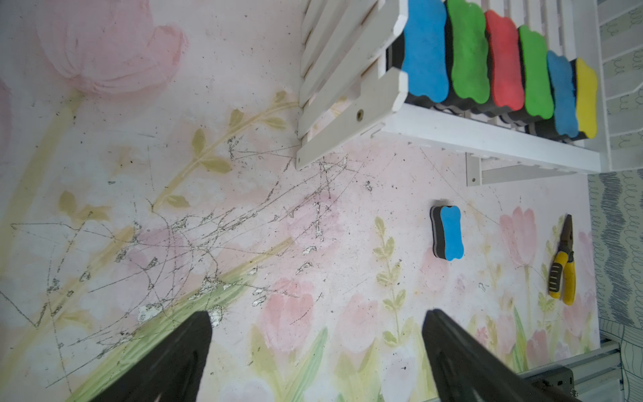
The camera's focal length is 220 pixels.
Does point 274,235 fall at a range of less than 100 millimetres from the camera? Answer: no
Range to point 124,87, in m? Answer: About 0.211 metres from the camera.
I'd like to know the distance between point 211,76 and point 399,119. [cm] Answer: About 20.4 centimetres apart.
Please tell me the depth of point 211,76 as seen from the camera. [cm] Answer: I'd say 24.0 centimetres.
